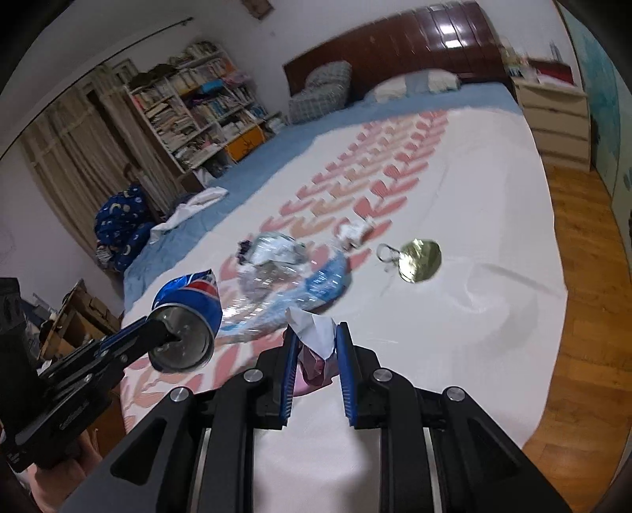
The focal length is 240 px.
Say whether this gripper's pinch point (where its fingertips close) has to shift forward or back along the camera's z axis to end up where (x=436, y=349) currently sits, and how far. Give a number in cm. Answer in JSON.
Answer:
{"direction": "forward", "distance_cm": 4.9}

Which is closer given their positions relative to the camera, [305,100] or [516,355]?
[516,355]

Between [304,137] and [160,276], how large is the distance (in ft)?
3.11

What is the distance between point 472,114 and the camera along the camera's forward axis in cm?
48.1

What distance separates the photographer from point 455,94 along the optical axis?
743mm

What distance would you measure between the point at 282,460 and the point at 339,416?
0.06m

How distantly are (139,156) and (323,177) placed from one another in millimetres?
2033

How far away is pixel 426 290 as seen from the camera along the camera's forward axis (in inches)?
8.92

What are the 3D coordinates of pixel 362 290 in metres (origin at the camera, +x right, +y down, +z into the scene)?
(0.051, 0.023, 0.270)

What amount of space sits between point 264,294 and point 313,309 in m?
0.10

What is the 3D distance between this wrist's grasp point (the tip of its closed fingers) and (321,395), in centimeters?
9.2

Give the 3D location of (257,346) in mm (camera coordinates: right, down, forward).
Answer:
(-72, 91, 277)

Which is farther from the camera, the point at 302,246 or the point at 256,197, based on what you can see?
the point at 256,197

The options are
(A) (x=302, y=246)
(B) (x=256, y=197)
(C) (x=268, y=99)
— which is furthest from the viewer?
(C) (x=268, y=99)

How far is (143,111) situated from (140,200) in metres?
0.87

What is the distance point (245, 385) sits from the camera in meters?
0.07

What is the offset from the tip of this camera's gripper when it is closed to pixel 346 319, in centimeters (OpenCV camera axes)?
(2.9, 1.5, 12.0)

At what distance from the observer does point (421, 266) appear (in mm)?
242

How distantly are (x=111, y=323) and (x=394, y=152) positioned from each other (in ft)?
8.48

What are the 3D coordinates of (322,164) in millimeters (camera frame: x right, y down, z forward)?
(14, -313, 677)

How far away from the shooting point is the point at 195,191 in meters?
1.87

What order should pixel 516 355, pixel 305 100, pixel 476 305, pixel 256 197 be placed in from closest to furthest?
pixel 516 355 → pixel 476 305 → pixel 256 197 → pixel 305 100

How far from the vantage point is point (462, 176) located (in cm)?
33.4

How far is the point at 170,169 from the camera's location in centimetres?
180.9

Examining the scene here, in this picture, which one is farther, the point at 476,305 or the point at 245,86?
the point at 245,86

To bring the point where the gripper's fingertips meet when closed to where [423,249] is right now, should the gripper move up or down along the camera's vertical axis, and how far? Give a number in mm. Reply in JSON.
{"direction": "up", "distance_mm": 59}

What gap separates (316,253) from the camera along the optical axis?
36.8 centimetres
